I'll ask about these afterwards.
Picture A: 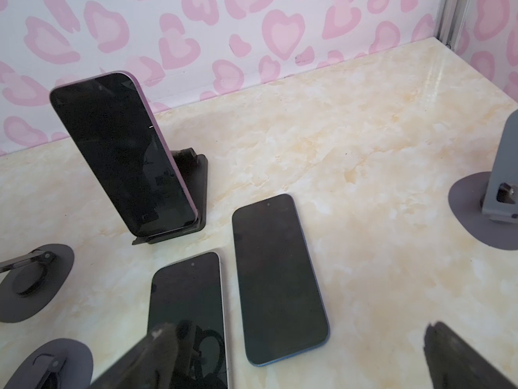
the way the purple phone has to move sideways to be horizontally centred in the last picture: right.
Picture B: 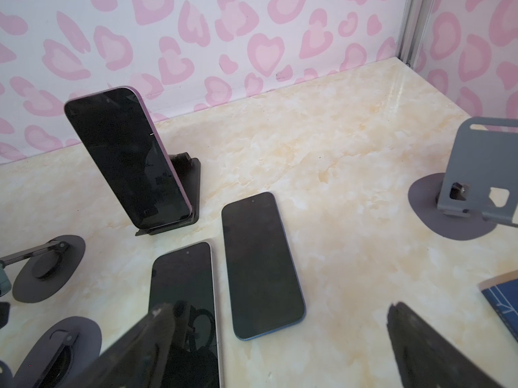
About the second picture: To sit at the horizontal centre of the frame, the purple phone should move right.
